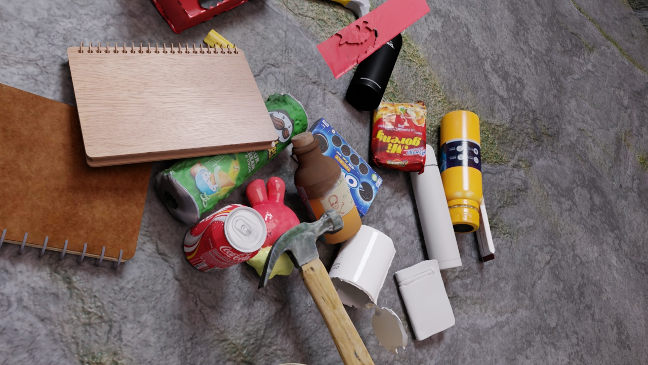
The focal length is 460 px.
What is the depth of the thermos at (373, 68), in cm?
85.2
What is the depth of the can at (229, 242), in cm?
53.7
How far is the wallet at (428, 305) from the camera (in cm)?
76.2
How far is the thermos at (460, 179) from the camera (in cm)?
89.1
